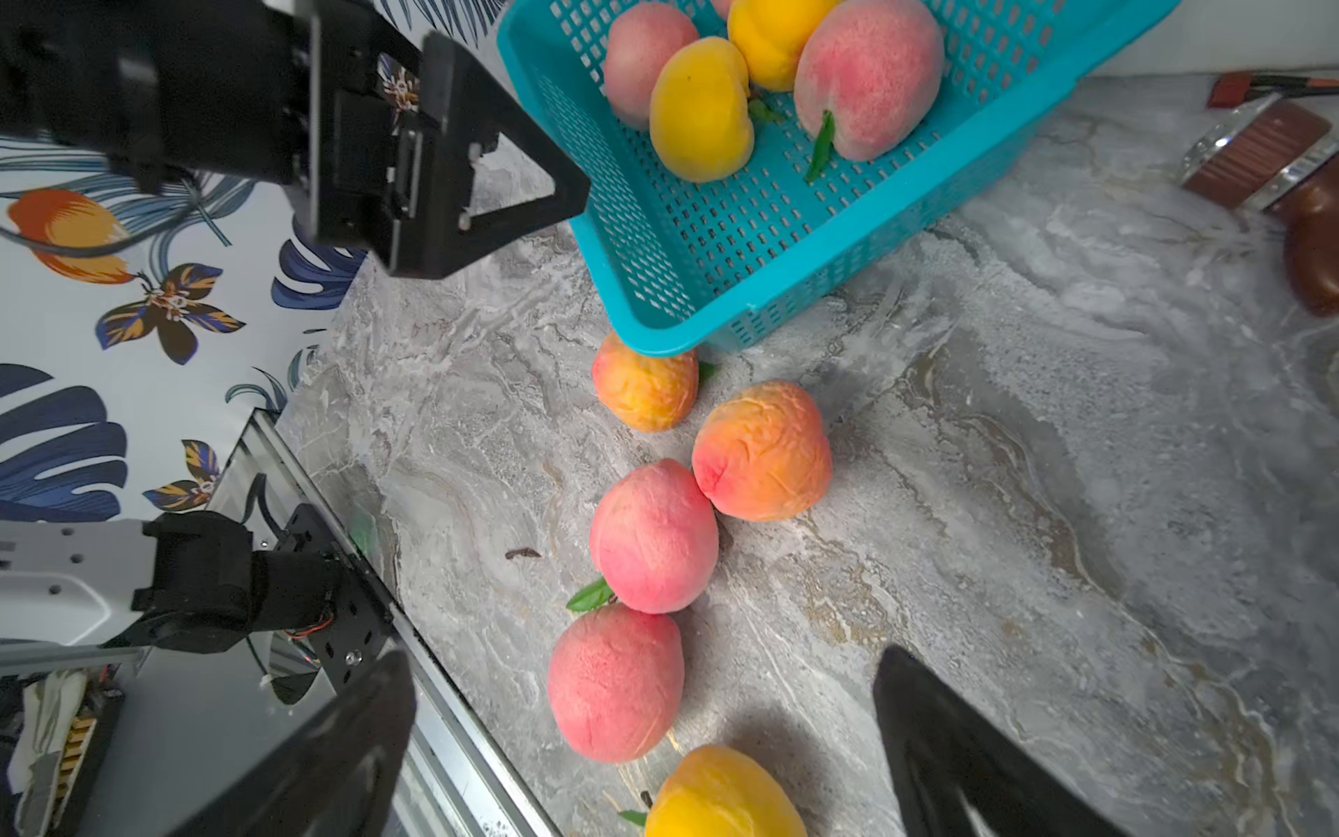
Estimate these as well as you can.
Operator: Rotating the picture 90 degrees counterclockwise, which would sit farther left, the big pink peach at x=653, y=530 or the orange-pink peach at x=872, y=59?
Robot: The orange-pink peach
Operator: With x counting up from the image's left edge, would assigning the big pink peach at x=653, y=530's x to the orange-pink peach at x=872, y=59 by mistake give an x that is too large or too small?
Robot: Too small
